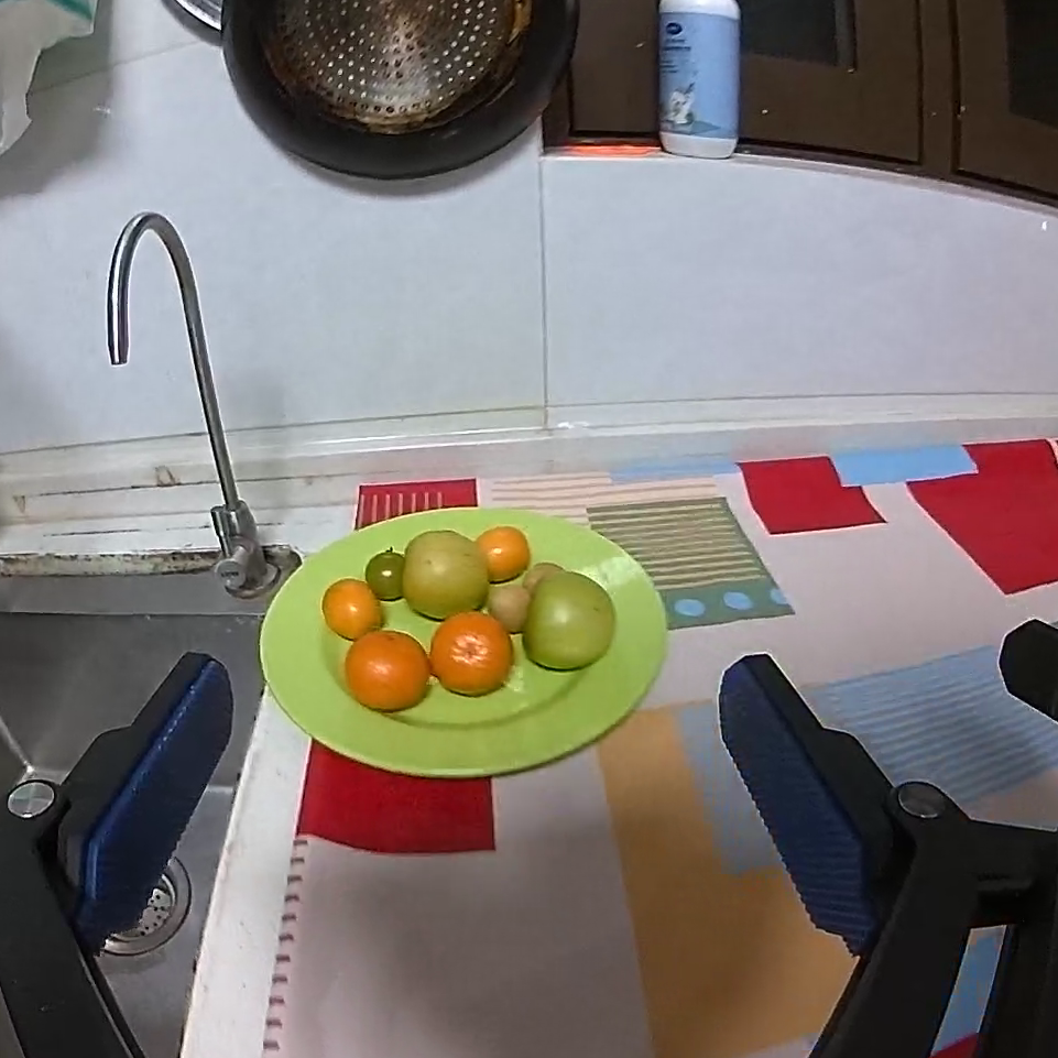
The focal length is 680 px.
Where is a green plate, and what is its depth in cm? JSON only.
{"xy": [541, 716], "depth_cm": 30.8}
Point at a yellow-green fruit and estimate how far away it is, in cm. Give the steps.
Pixel: (443, 566)
Opposite edges: (403, 575), (487, 575)
Apparent size = 487 - 403 = 84 px
True size ≈ 4.6 cm
Depth = focal length · true size / apparent size = 680 · 4.6 / 84 = 37.2 cm
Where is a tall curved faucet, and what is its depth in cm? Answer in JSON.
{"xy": [248, 571], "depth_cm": 44.6}
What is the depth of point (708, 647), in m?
0.353
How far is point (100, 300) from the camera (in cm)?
45.3
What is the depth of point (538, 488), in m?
0.503
